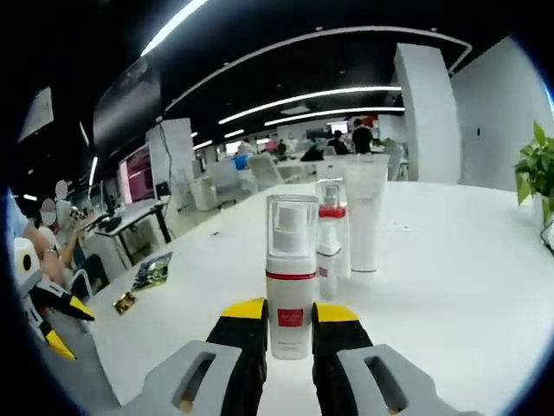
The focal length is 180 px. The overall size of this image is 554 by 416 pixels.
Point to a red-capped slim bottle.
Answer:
(329, 235)

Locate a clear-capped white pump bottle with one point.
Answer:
(292,277)

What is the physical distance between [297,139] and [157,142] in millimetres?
3819

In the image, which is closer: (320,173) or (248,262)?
(248,262)

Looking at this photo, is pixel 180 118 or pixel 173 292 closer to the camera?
pixel 173 292

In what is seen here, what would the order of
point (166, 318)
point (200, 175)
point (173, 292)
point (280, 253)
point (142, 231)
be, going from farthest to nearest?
point (200, 175) > point (142, 231) > point (173, 292) > point (166, 318) > point (280, 253)

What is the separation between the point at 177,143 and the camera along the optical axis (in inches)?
147.05

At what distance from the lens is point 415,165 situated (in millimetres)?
2104

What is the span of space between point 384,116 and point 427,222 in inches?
216.18

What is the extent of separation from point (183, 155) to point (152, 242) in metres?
3.168

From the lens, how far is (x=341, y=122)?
450.7 cm

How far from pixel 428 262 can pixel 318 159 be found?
245.6 cm

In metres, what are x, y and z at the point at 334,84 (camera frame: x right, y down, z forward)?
(1.074, -3.139, 3.393)

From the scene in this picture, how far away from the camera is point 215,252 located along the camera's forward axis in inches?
17.33

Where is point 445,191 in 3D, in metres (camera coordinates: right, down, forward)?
(0.736, -0.124, 0.622)

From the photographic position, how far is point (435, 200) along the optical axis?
540mm

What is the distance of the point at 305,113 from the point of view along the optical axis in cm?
462.6

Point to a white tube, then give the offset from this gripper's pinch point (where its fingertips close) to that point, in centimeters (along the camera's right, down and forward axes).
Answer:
(365, 212), offset (8.3, -6.1, 8.5)

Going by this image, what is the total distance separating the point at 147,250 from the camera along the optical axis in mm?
1732

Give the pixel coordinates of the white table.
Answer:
(450,295)

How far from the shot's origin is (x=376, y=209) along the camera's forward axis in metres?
0.209
